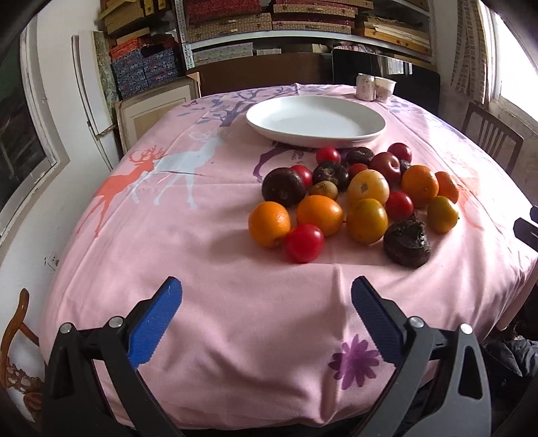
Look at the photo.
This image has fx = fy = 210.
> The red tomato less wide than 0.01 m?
No
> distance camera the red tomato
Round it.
0.15 m
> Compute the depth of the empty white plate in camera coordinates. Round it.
0.36 m
